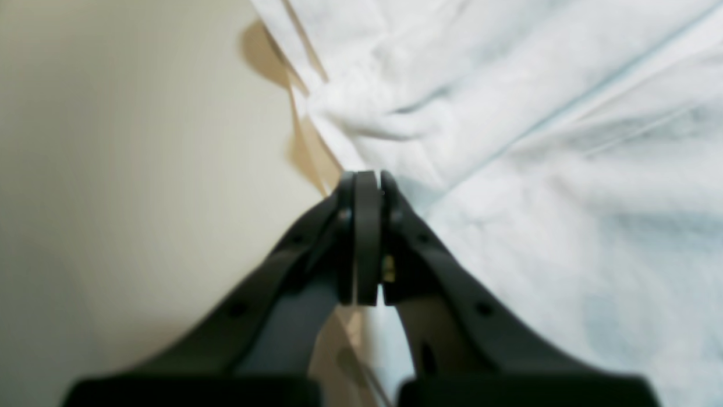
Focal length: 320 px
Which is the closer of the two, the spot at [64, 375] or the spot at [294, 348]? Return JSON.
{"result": "spot at [294, 348]"}

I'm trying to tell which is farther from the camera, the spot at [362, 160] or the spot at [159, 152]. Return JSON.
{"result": "spot at [159, 152]"}

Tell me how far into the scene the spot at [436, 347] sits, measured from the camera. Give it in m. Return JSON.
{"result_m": 0.074}

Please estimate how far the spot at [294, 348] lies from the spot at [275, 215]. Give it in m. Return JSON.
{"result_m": 0.092}

